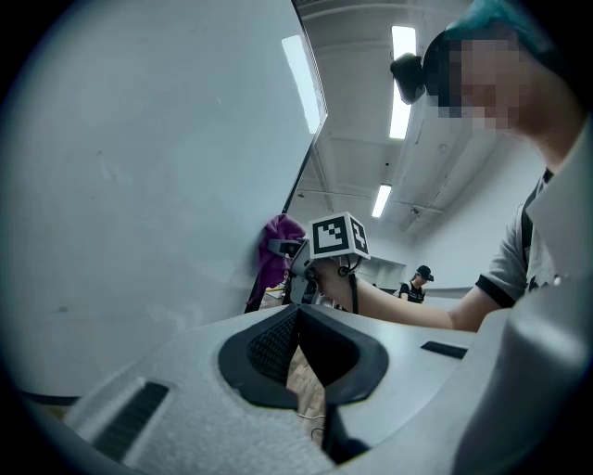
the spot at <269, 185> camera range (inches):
11.2
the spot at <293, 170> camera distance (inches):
14.1
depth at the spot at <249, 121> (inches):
7.6
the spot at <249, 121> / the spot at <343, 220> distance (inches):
8.8
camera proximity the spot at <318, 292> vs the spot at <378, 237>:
spot at <318, 292>
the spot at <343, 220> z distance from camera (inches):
7.9
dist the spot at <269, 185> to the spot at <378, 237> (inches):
178.2
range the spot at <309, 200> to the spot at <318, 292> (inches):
188.7
